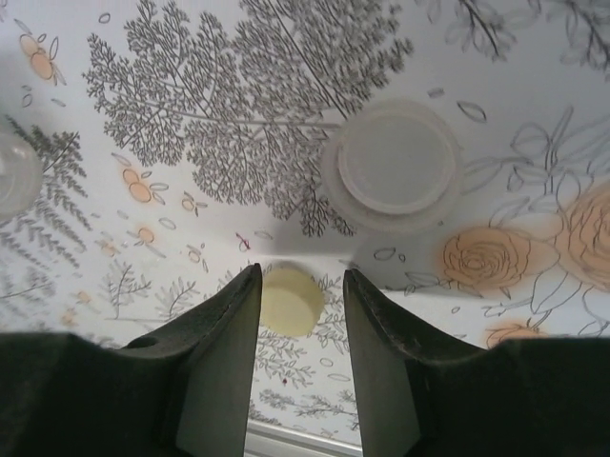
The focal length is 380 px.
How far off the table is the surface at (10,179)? It's 1.1 inches up.
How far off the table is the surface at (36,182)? It's 0.8 inches up.
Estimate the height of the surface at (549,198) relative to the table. It's 0.0 inches up.
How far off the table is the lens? The camera is at 4.5 inches.
